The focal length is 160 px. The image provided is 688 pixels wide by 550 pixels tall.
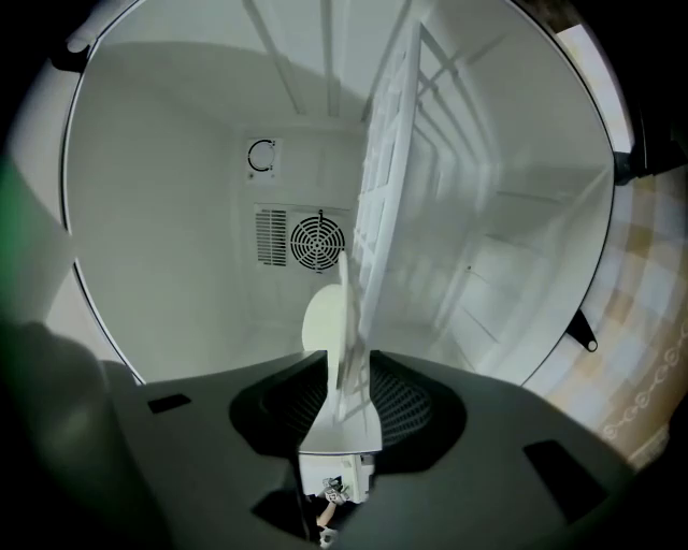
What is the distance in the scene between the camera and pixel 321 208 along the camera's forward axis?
0.21 meters

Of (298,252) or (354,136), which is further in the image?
(298,252)

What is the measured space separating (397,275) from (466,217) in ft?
0.49

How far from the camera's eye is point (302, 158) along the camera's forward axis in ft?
0.60

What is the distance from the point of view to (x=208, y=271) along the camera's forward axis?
190 millimetres

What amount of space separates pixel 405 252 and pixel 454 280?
11.1 centimetres

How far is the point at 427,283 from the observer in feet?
0.88

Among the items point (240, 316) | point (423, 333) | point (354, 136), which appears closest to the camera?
point (354, 136)

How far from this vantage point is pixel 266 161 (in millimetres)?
182

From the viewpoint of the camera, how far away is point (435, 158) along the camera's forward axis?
0.18 meters

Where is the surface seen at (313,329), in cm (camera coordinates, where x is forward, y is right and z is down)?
(14.9, -3.1, 5.4)

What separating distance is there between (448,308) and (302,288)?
26.8cm

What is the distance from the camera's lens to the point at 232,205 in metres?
0.20

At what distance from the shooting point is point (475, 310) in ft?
0.69

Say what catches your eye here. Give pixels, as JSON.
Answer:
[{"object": "wire shelf", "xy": [382, 204]}]

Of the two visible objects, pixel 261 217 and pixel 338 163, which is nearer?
pixel 338 163

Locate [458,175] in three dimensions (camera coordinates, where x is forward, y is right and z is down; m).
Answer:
(0.191, 0.167, -0.144)

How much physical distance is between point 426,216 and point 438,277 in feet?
0.36
